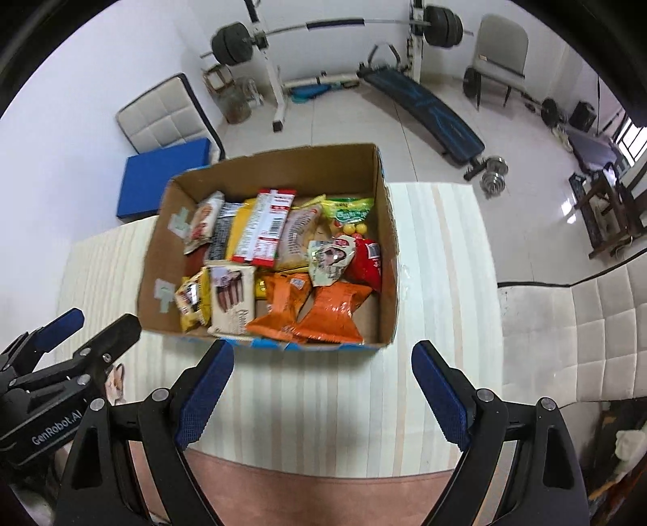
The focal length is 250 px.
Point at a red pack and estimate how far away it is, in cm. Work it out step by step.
Location: (364, 269)
Edges: (362, 282), (375, 241)
Size in pixels = √((375 - 362)² + (282 - 241)²) = 43 px
Actual size ≈ 5.4 cm
Distance from the camera = focal length × actual size / size in pixels = 250 × 5.4 / 43 = 31.4 cm
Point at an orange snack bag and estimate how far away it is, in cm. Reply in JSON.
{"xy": [328, 320], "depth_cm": 29.4}
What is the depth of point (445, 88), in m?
1.443
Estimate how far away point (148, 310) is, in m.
0.296
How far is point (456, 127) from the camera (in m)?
1.126
